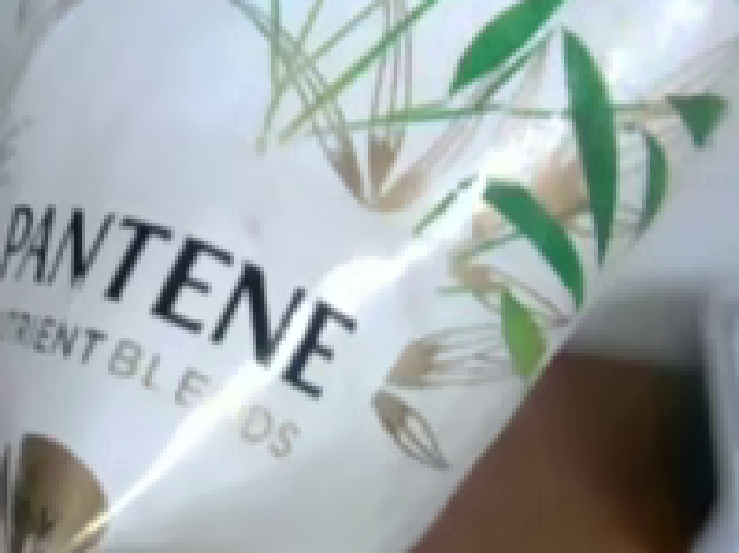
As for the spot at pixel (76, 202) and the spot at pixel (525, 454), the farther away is the spot at pixel (525, 454).
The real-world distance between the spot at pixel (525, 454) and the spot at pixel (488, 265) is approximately 22 inches.
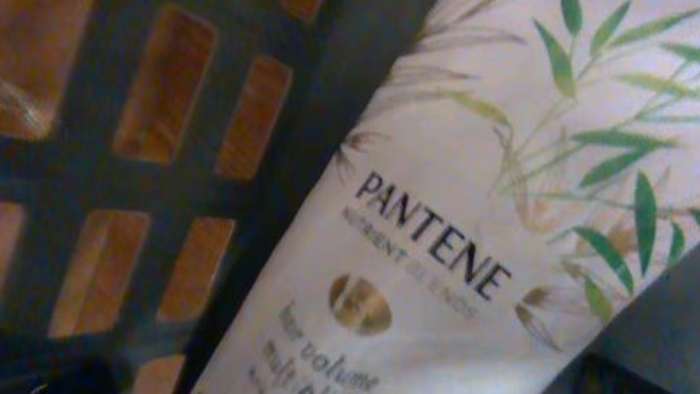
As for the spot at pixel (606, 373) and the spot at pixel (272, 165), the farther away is the spot at pixel (272, 165).
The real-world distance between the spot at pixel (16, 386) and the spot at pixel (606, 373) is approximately 4 inches.
